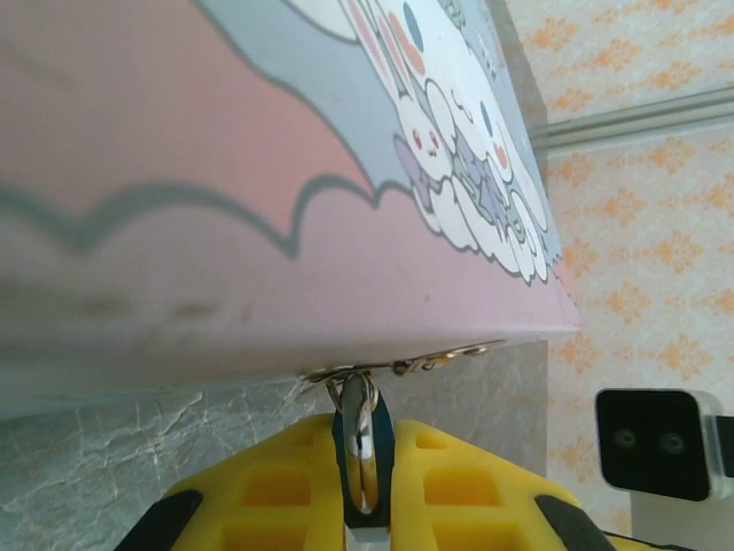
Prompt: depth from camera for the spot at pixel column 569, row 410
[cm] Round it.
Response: 63cm

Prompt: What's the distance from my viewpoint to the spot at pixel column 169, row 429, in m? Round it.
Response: 0.13m

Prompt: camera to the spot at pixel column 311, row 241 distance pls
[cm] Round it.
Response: 5cm

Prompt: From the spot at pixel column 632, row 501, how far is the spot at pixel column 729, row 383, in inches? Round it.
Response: 19in

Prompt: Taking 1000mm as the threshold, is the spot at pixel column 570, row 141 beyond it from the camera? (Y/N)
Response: N

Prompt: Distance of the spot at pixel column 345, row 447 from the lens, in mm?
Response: 77mm

